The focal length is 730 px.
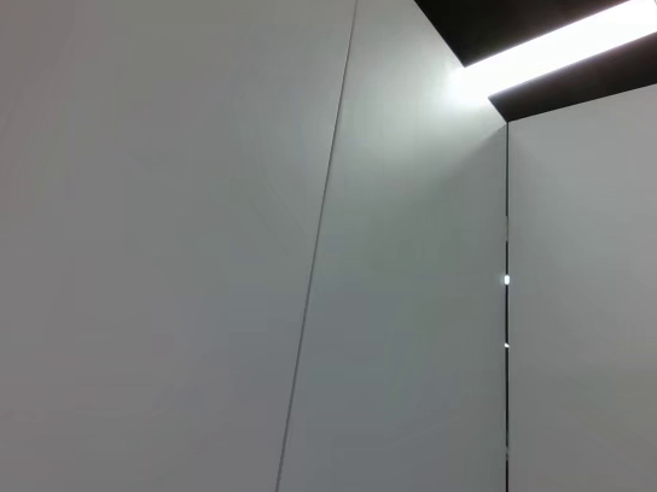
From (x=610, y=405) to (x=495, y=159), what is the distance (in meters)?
0.407

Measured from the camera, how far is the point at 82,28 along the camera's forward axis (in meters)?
0.465

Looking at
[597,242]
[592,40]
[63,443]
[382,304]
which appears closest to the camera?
[63,443]

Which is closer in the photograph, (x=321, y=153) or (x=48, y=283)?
(x=48, y=283)

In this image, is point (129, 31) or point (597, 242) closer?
point (129, 31)

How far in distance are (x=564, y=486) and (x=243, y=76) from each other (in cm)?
64.9

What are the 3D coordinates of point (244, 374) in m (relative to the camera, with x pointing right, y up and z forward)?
(-0.063, -0.097, 0.554)

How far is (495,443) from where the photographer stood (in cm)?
96.8

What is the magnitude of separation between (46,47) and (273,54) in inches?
9.49

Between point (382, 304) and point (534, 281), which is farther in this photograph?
point (534, 281)

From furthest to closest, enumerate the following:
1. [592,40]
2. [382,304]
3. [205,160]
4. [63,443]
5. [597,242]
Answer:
1. [592,40]
2. [597,242]
3. [382,304]
4. [205,160]
5. [63,443]

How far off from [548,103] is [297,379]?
320.3 cm

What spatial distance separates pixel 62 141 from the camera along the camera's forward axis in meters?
0.441

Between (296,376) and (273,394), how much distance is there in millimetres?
36

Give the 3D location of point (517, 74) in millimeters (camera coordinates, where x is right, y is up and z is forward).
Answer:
(730, 668, 2894)

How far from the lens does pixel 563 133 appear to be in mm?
1161

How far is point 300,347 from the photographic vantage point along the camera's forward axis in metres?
0.620

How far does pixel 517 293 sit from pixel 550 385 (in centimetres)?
15.2

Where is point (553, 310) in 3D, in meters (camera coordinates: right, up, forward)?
(0.312, -0.090, 1.041)

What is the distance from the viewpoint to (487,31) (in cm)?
314.3

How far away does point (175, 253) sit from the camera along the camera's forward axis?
1.668 feet

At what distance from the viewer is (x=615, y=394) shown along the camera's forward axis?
931mm

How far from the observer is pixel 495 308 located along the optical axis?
3.450 ft
